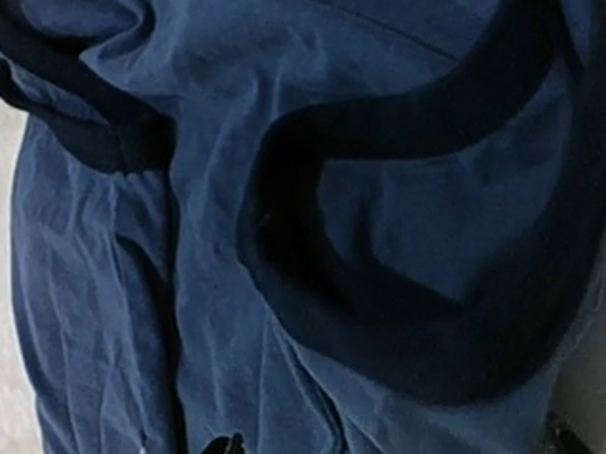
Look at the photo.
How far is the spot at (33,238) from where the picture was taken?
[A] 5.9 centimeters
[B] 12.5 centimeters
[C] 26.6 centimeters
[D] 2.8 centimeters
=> [C]
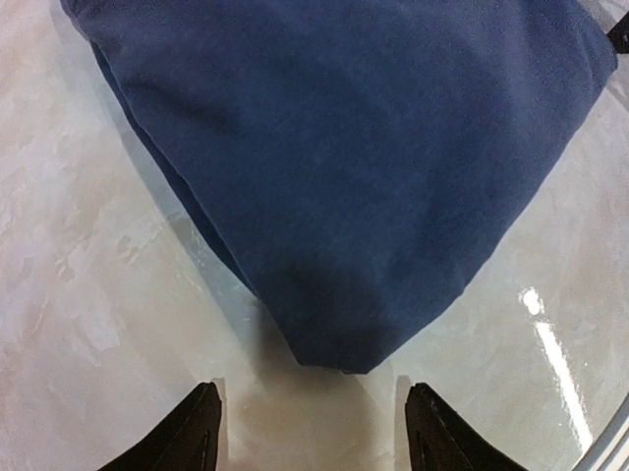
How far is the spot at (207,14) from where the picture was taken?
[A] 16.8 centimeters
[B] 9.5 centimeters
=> [B]
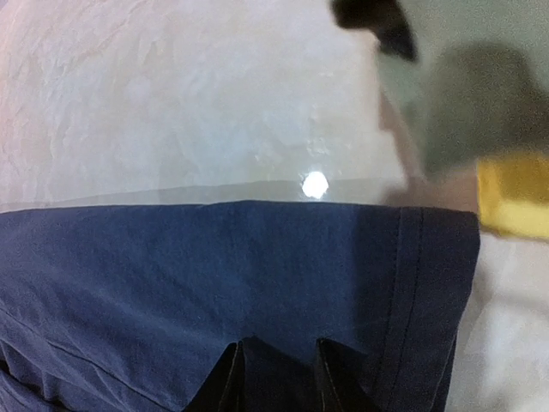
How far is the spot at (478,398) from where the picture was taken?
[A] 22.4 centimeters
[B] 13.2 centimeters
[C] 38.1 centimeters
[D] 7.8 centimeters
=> [D]
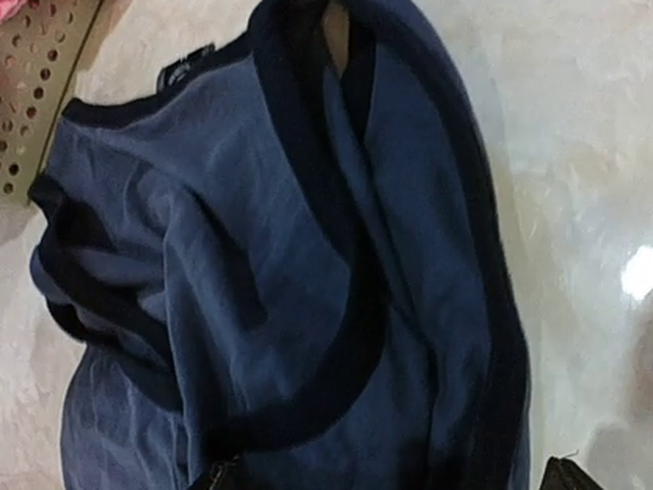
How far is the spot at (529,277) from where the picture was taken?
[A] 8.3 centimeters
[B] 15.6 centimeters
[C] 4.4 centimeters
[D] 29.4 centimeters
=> [B]
